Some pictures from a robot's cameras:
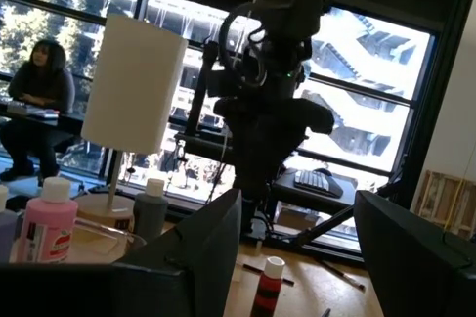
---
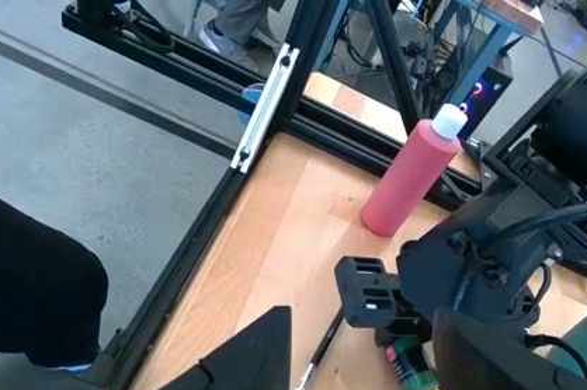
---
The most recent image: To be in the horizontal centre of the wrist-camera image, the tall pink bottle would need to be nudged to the left.
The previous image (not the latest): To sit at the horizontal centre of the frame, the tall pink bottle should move right.
